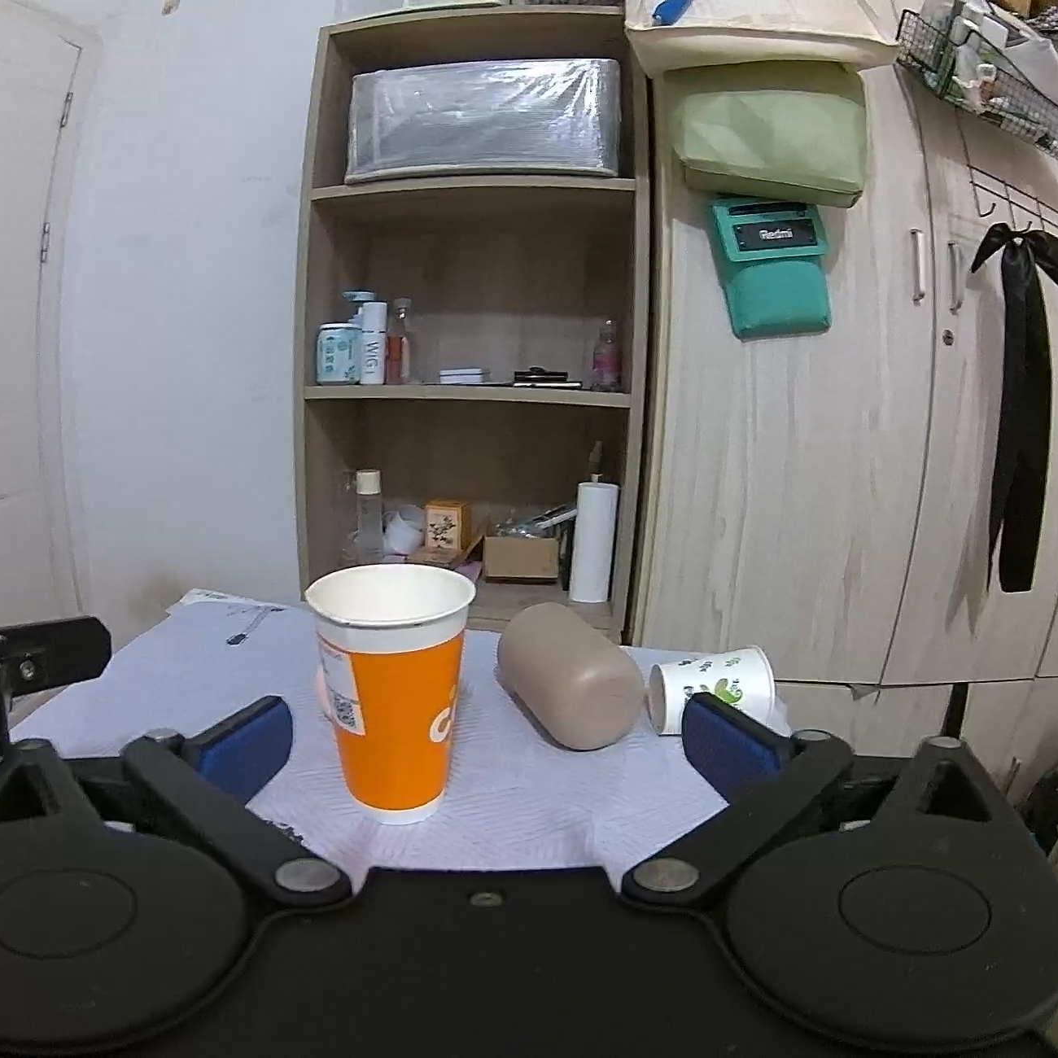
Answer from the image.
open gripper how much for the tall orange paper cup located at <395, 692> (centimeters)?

Approximately 7.3 centimeters.

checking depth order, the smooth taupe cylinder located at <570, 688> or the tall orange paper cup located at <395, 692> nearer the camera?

The tall orange paper cup.

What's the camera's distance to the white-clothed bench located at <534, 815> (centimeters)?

Approximately 33.0 centimeters.

